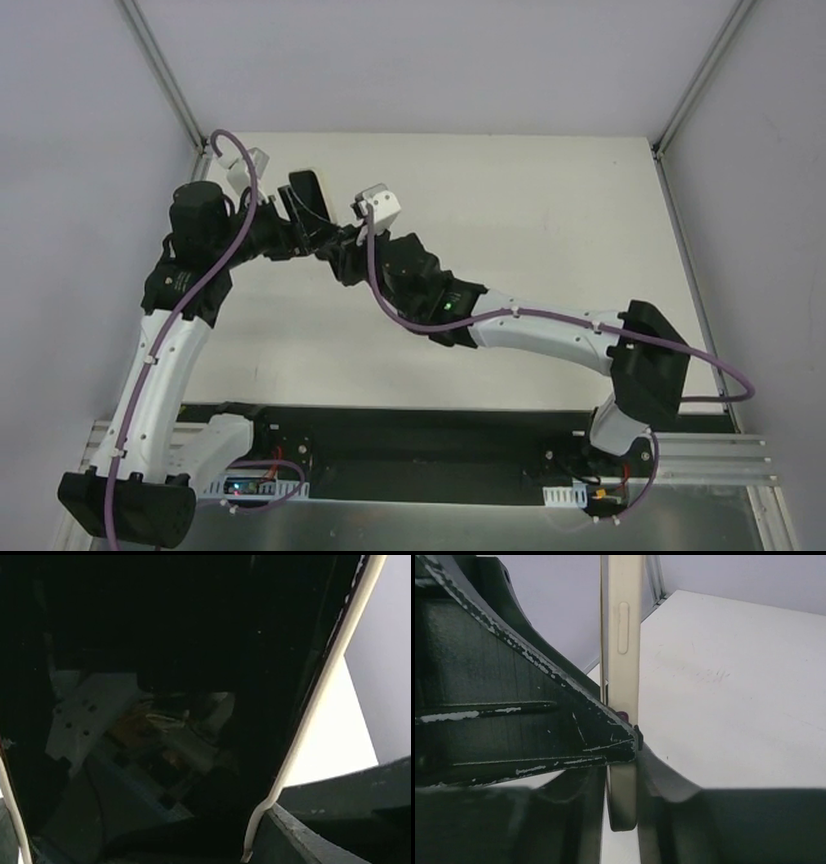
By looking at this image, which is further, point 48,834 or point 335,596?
point 48,834

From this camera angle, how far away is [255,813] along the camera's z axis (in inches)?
5.13

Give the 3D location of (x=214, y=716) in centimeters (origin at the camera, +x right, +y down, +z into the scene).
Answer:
(0.2, 0.2, 10.3)

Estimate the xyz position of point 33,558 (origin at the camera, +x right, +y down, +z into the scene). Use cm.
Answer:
(-2.7, -2.4, 7.3)

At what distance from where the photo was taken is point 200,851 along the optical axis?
141 millimetres

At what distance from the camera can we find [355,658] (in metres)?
0.91

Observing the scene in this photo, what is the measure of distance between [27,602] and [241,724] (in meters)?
0.05

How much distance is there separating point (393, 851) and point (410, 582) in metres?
0.76

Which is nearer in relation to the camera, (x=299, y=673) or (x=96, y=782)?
(x=299, y=673)

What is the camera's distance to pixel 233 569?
79 mm

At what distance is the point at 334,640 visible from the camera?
93 mm

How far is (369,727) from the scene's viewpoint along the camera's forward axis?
91.1 centimetres

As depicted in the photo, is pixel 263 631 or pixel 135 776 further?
pixel 135 776

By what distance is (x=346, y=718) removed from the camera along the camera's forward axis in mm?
818

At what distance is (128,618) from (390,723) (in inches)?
34.33

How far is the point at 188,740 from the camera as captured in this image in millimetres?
108

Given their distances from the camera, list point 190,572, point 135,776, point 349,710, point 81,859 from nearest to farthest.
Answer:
point 190,572
point 135,776
point 81,859
point 349,710

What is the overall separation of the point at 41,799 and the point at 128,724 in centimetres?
3.8

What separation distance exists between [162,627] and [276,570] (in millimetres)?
22

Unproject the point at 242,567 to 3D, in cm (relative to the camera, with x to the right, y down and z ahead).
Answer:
(0.6, -2.2, 7.9)

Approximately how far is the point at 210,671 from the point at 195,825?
0.06 meters

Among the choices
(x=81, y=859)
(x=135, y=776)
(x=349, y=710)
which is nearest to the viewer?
(x=135, y=776)

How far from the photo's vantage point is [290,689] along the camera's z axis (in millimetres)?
100
